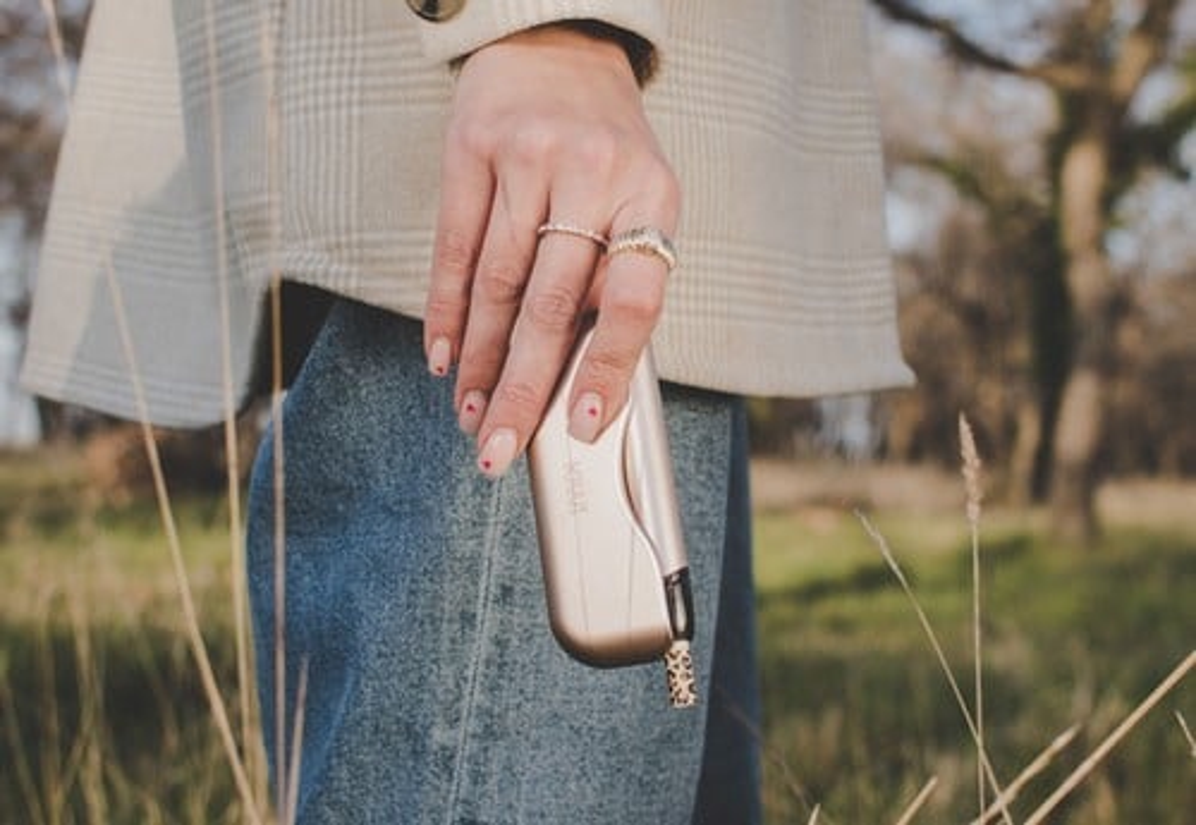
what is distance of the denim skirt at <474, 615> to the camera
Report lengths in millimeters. The camera is 882 mm from the denim skirt at <474, 615>.
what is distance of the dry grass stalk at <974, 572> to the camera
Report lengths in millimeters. The camera is 944 mm from the dry grass stalk at <974, 572>.
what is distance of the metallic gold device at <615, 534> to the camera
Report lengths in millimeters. The camera is 813 mm from the metallic gold device at <615, 534>.
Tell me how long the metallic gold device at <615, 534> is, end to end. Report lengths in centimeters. Around 14.1 cm, longest side.
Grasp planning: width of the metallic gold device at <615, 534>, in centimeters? Approximately 5.0 cm.
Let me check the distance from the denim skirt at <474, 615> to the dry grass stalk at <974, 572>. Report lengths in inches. Looks like 8.7 in.
